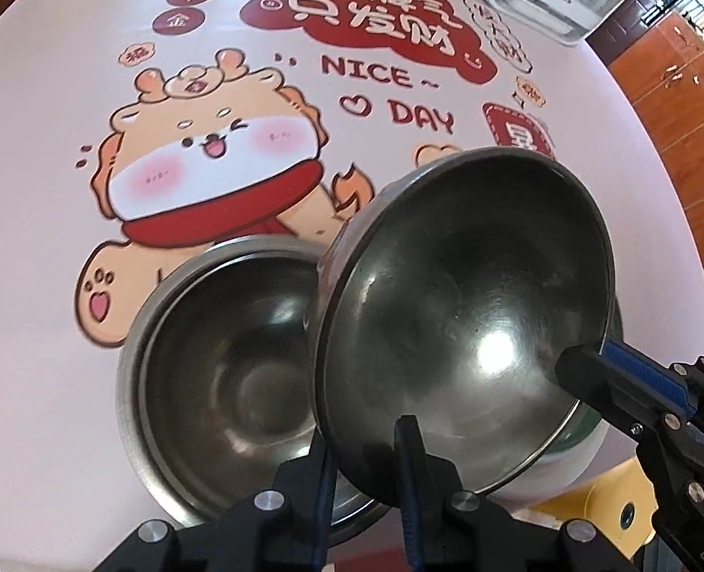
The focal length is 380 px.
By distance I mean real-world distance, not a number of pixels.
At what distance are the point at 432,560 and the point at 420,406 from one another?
7.4cm

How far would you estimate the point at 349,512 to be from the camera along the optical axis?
0.456ft

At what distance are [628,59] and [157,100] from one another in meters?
2.523

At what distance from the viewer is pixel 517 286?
137 mm

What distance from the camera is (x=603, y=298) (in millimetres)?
121

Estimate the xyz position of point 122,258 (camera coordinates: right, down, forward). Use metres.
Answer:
(-0.144, -0.021, 0.208)

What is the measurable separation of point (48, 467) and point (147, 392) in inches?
4.14

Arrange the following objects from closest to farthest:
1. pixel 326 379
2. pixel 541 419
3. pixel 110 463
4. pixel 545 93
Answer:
pixel 326 379
pixel 541 419
pixel 110 463
pixel 545 93

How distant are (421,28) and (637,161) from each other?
425mm

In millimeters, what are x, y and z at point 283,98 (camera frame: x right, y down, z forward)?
(-57, -159, 290)

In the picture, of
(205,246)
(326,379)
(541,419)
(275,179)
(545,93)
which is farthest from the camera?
(545,93)

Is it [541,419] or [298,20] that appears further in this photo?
[298,20]

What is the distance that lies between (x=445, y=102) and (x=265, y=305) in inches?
11.61

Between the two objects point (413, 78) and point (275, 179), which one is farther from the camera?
point (413, 78)

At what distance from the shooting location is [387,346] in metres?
0.127

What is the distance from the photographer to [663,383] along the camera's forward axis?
0.103 m

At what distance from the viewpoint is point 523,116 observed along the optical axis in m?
0.398

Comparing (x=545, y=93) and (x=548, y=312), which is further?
(x=545, y=93)

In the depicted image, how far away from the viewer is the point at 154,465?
0.135m

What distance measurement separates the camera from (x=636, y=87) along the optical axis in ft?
5.006

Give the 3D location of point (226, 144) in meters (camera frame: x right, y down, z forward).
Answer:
(-0.092, -0.106, 0.258)

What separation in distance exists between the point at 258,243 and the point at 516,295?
0.121m

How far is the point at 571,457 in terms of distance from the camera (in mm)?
234
